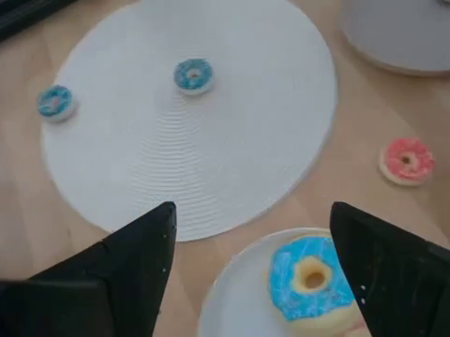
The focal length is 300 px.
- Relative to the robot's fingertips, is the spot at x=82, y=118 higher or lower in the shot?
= higher
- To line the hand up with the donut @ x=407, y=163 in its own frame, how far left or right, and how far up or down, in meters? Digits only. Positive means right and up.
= [0.156, -0.040]
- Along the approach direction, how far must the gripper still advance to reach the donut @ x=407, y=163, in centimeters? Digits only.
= 17.5
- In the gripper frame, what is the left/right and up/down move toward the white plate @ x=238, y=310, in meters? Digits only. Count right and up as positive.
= [-0.004, -0.161]
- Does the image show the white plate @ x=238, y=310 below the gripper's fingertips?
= yes
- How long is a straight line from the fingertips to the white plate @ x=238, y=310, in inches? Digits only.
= 7.8
